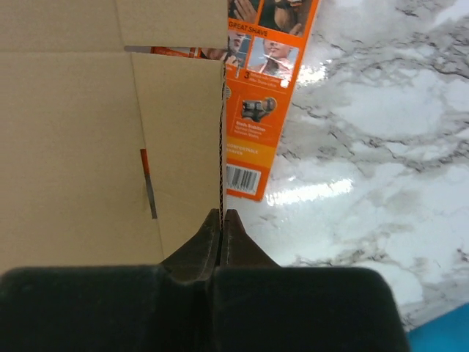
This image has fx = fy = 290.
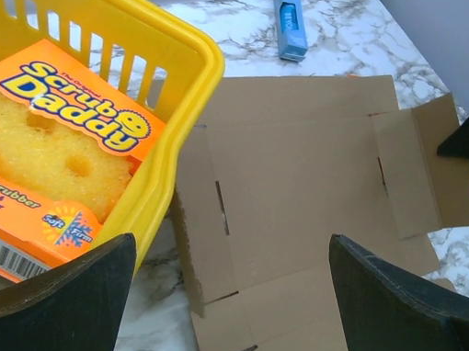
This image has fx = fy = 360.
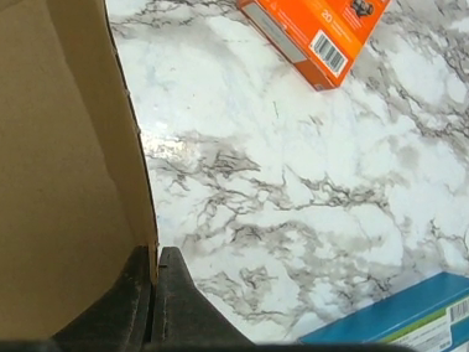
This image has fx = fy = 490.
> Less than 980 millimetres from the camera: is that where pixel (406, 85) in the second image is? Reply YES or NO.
YES
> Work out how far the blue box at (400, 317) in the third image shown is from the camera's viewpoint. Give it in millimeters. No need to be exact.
roughly 421 millimetres
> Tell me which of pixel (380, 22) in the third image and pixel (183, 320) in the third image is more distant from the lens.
pixel (380, 22) in the third image
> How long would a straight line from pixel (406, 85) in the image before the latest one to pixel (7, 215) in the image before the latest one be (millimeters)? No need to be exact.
roughly 692 millimetres
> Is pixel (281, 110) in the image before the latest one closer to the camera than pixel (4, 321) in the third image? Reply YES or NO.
NO
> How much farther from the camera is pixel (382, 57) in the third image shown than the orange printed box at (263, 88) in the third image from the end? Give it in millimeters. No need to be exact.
252 millimetres
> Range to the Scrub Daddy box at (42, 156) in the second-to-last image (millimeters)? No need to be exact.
roughly 196 millimetres
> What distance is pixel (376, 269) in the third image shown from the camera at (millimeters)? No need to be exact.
roughly 449 millimetres
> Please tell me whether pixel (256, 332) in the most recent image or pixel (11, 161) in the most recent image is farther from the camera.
pixel (256, 332) in the most recent image
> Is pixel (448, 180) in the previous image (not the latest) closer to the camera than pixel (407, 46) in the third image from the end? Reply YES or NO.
NO
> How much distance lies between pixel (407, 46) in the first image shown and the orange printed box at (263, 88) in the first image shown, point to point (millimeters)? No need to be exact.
roughly 112 millimetres
